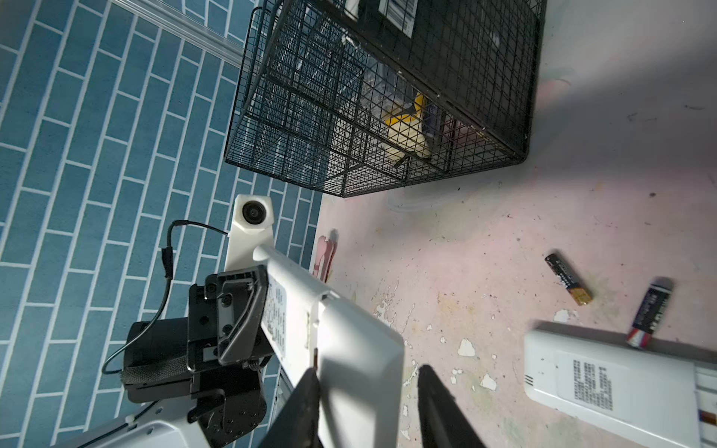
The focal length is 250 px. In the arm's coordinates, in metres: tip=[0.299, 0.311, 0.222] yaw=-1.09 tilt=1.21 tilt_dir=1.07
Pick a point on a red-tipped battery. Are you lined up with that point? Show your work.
Red-tipped battery: at (651, 311)
Going straight down, the gripper lands at: (362, 379)
Error right in the image: about 0.055 m
Error up in the image: about 0.032 m
Image right, in the arm's axes = (cos(yaw), sin(yaw)) = (cos(-1.09), sin(-1.09)) = (0.462, -0.887)
Image up, in the arm's axes = (-sin(yaw), cos(yaw)) = (0.887, 0.462)
Move = error right * image right + error up * image up = 0.055 * (0.462, -0.887) + 0.032 * (0.887, 0.462) = (0.054, -0.034) m
New position = tip + move = (0.299, 0.311) + (0.054, -0.034) = (0.353, 0.277) m
Length of the move = sqrt(0.054^2 + (-0.034)^2) = 0.064 m
Lined up (within 0.02 m)? 0.064 >= 0.02, so no
